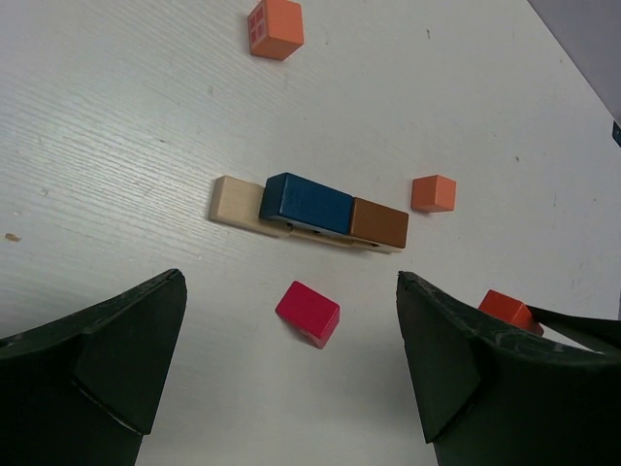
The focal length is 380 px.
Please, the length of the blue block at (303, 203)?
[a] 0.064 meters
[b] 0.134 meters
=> [a]
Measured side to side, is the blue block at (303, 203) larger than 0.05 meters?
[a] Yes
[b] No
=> [b]
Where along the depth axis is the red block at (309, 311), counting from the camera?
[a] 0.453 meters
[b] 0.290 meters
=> [b]
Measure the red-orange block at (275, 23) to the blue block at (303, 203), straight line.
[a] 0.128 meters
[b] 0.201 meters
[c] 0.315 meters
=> [a]
